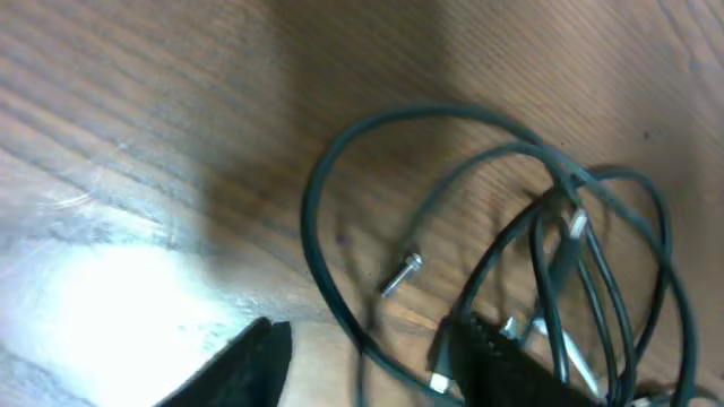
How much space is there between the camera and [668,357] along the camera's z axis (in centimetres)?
22.5

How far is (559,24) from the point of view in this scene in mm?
167

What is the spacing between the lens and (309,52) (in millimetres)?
132

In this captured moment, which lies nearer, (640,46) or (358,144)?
(358,144)

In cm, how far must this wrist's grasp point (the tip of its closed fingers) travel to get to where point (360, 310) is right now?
5.7

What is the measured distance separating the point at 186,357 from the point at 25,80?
0.100m

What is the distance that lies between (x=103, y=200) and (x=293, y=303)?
7.3 centimetres

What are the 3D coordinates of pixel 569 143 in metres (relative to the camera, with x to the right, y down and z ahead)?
(0.100, -0.030, 0.178)

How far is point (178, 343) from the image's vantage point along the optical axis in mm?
129

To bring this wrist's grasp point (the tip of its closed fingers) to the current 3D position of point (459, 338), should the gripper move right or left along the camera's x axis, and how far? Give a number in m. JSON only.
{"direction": "right", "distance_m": 0.024}

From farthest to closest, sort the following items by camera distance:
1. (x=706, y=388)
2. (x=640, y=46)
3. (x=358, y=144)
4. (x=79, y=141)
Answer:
(x=706, y=388) > (x=640, y=46) > (x=358, y=144) > (x=79, y=141)

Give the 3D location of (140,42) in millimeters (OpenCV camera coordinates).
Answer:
(-70, -51, 114)

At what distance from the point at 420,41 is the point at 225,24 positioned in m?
0.073

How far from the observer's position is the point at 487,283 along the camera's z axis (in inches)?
6.75

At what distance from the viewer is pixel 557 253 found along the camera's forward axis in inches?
7.14

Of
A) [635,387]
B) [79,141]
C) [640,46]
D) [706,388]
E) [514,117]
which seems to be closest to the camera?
[79,141]

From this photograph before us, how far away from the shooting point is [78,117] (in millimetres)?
111

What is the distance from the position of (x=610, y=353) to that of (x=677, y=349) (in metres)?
0.067

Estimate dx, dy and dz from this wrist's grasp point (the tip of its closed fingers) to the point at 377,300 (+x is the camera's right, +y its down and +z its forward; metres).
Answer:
(0.006, 0.006, 0.058)

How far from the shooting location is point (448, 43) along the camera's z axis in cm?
15.0

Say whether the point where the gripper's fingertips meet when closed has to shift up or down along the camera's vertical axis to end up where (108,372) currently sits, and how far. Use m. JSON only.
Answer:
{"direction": "down", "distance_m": 0.023}

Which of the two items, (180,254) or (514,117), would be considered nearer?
(180,254)

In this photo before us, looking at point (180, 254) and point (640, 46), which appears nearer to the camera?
point (180, 254)

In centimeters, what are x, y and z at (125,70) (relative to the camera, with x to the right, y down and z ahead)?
(-7.5, -4.2, 11.4)

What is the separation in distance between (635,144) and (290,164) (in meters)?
0.181

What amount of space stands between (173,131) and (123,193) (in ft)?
0.084

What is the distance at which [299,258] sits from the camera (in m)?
0.140
